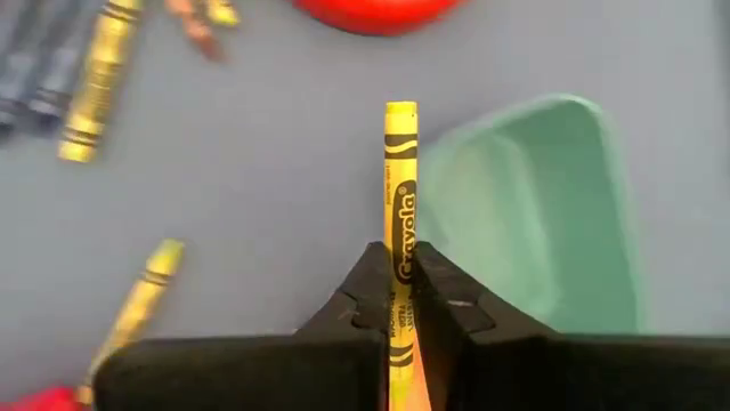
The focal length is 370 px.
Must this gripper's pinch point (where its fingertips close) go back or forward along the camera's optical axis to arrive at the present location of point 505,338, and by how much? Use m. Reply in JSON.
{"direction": "back", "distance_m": 0.051}

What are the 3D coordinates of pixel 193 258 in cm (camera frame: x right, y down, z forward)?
(-9.0, 2.7, 19.6)

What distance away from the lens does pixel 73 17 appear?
0.167 m

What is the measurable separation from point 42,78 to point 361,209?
164mm

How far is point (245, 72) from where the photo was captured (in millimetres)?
192

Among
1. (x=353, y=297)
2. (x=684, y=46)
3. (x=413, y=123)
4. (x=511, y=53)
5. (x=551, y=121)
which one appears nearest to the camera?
(x=353, y=297)

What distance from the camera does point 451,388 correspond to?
0.071 m

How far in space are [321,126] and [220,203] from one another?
0.223ft

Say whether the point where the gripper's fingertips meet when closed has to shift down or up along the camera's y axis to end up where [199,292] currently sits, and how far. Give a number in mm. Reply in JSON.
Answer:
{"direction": "down", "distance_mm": 27}

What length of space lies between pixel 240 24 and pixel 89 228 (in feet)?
0.418

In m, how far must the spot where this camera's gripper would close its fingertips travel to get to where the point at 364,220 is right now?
0.108

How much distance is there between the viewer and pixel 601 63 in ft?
0.793

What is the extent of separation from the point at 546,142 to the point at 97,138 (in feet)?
0.768

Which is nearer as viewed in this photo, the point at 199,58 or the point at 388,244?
the point at 388,244

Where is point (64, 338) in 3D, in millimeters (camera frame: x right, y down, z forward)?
(-151, 66, 186)

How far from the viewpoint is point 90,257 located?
185 mm

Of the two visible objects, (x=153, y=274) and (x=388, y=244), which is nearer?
(x=388, y=244)

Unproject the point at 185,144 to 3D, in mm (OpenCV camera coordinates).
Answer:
(-91, -32, 189)

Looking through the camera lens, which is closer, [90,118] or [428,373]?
[428,373]

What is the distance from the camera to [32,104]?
6.64 inches

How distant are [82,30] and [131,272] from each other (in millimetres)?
117

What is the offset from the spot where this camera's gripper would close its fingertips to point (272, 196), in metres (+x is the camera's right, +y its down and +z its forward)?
(-0.060, -0.024, 0.093)

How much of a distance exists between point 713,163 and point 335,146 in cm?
28.2

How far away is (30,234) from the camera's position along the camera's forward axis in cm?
17.7

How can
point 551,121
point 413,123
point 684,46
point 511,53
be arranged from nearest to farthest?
point 413,123 → point 551,121 → point 511,53 → point 684,46

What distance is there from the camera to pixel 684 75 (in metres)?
0.258

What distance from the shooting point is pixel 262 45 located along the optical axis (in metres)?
0.193
